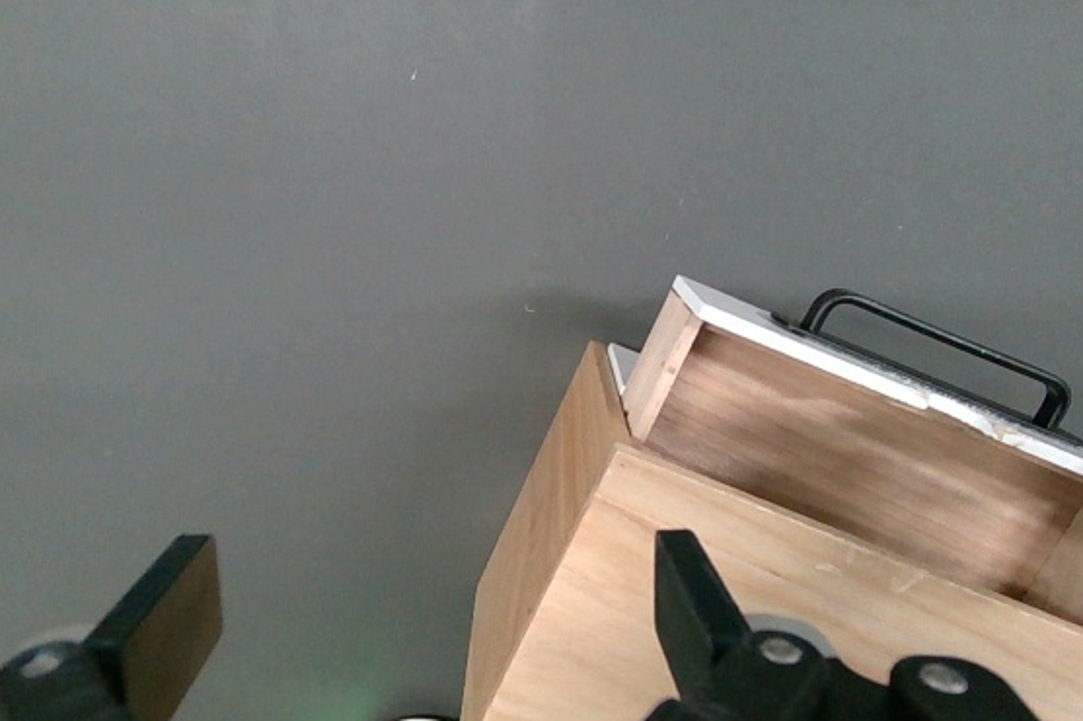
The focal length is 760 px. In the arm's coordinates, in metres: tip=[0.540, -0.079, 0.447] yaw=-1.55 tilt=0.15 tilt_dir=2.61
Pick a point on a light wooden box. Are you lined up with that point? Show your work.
Light wooden box: pixel (859, 507)
Going straight down, the gripper lands at: (518, 254)
Error right in the image ≈ 0.223 m
Error up in the image ≈ -0.142 m
Image right, in the arm's axes = (cos(yaw), sin(yaw)) = (cos(-1.55), sin(-1.55)) = (0.021, -1.000)
Image up, in the arm's axes = (-sin(yaw), cos(yaw)) = (1.000, 0.021)
Move = error right * image right + error up * image up = 0.223 * (0.021, -1.000) + (-0.142) * (1.000, 0.021) = (-0.137, -0.226) m
Goal = tip + move = (0.540, -0.079) + (-0.137, -0.226) = (0.403, -0.305) m
Length of the move = sqrt((-0.137)^2 + (-0.226)^2) = 0.264 m
Lined up (within 0.02 m)? 0.264 >= 0.02, so no
